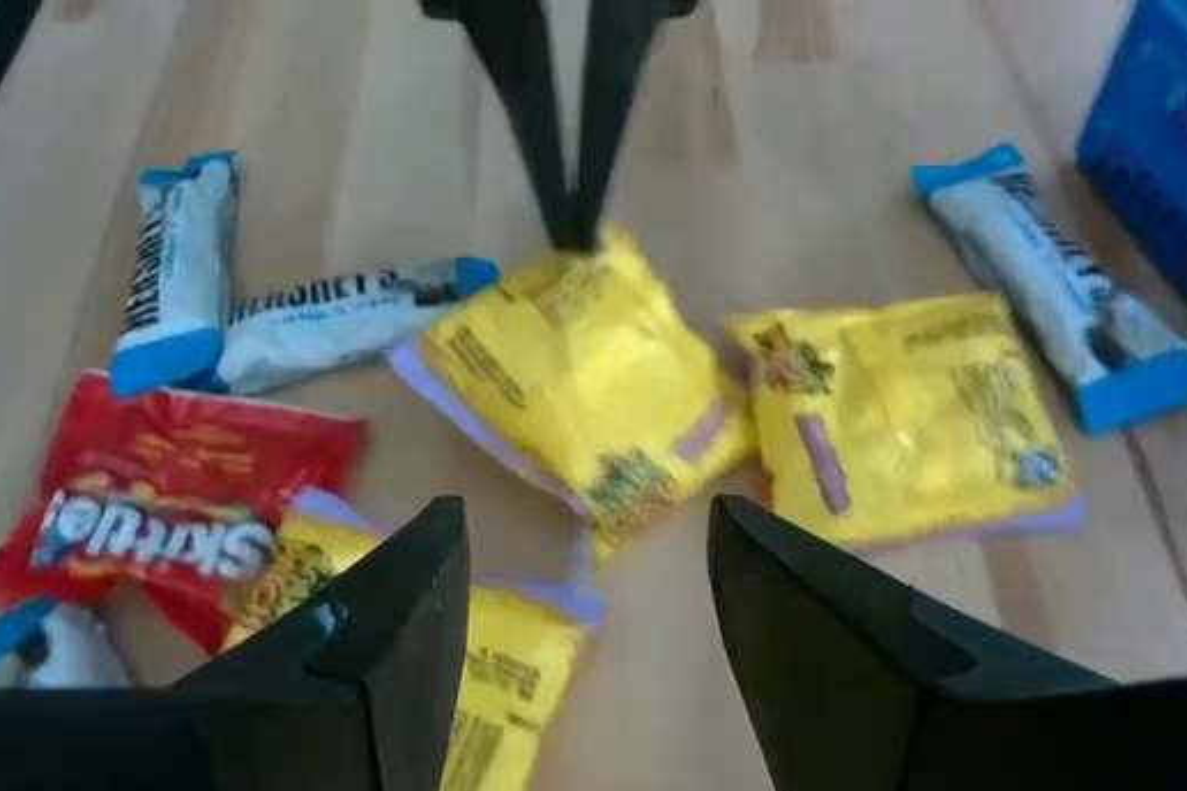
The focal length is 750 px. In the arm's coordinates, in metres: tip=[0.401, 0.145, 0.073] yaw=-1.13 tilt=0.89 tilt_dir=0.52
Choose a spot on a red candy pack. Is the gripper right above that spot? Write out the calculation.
Red candy pack: pixel (175, 472)
Where the gripper would land: (613, 653)
Error right in the picture ≈ -0.108 m
Error up in the picture ≈ 0.042 m
Picture right, in the arm's axes = (cos(yaw), sin(yaw)) = (cos(-1.13), sin(-1.13)) = (0.427, -0.904)
Picture up, in the arm's axes = (-sin(yaw), cos(yaw)) = (0.904, 0.427)
Move = error right × picture right + error up × picture up = -0.108 × (0.427, -0.904) + 0.042 × (0.904, 0.427) = (-0.008, 0.116) m
Goal = tip + move = (0.401, 0.145) + (-0.008, 0.116) = (0.393, 0.261) m
Distance to move = √((-0.008)² + 0.116²) = 0.116 m
Lined up (within 0.02 m)? 0.116 ≥ 0.02, so no
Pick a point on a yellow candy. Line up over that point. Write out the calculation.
Yellow candy: pixel (912, 447)
Where the gripper would land: (613, 653)
Error right in the picture ≈ 0.072 m
Error up in the picture ≈ 0.041 m
Picture right, in the arm's axes = (cos(yaw), sin(yaw)) = (cos(-1.13), sin(-1.13)) = (0.427, -0.904)
Picture up, in the arm's axes = (-sin(yaw), cos(yaw)) = (0.904, 0.427)
Move = error right × picture right + error up × picture up = 0.072 × (0.427, -0.904) + 0.041 × (0.904, 0.427) = (0.068, -0.048) m
Goal = tip + move = (0.401, 0.145) + (0.068, -0.048) = (0.469, 0.097) m
Distance to move = √(0.068² + (-0.048)²) = 0.083 m
Lined up already (within 0.02 m)? 0.083 ≥ 0.02, so no
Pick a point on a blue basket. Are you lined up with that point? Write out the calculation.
Blue basket: pixel (1176, 148)
Where the gripper would land: (613, 653)
Error right in the picture ≈ 0.155 m
Error up in the picture ≈ 0.119 m
Picture right, in the arm's axes = (cos(yaw), sin(yaw)) = (cos(-1.13), sin(-1.13)) = (0.427, -0.904)
Picture up, in the arm's axes = (-sin(yaw), cos(yaw)) = (0.904, 0.427)
Move = error right × picture right + error up × picture up = 0.155 × (0.427, -0.904) + 0.119 × (0.904, 0.427) = (0.174, -0.089) m
Goal = tip + move = (0.401, 0.145) + (0.174, -0.089) = (0.575, 0.056) m
Distance to move = √(0.174² + (-0.089)²) = 0.195 m
Lined up (within 0.02 m)? 0.195 ≥ 0.02, so no
